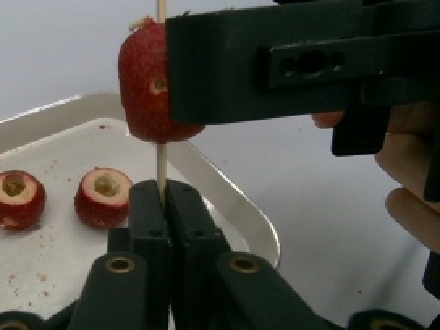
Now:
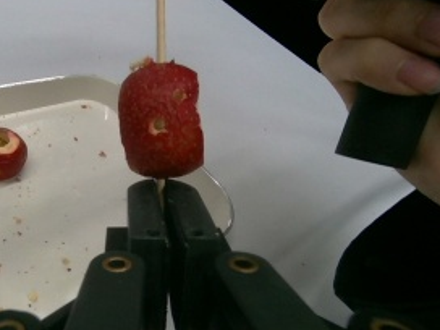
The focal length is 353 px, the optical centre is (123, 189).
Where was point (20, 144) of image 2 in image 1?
[37, 189]
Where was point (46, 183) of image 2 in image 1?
[69, 227]
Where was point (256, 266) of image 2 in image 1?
on the gripper
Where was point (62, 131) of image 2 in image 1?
[81, 160]
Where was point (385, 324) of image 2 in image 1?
on the gripper
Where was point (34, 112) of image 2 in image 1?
[49, 140]
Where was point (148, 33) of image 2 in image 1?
hidden
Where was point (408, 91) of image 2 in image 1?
out of view
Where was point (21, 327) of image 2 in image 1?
on the gripper
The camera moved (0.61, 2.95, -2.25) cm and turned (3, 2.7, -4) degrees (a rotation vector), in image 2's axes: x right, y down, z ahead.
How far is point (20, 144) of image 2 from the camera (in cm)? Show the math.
Match in image 1: (37, 189)
Lens distortion: small
With the camera's turn undone = (37, 189) rotated by (-3, -2.7, 4) degrees = (19, 201)
Parallax in y = 201 - 144 = 57 px
Pixels from centre = 201 - 189 = 12 px
Depth = (focal length × move down - pixels from centre × move ahead) / parallax = (353 × 2.95 - 12 × (-2.25)) / 57 = (1041.35 - (-27)) / 57 = 1068.35 / 57 = 18.7 cm
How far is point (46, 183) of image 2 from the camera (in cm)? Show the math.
Match in image 1: (69, 227)
Lens distortion: small
With the camera's turn undone = (69, 227) rotated by (-3, -2.7, 4) degrees = (48, 242)
Parallax in y = 242 - 183 = 59 px
Pixels from centre = 242 - 189 = 53 px
Depth = (focal length × move down - pixels from centre × move ahead) / parallax = (353 × 2.95 - 53 × (-2.25)) / 59 = (1041.35 - (-119.25)) / 59 = 1160.6 / 59 = 19.7 cm
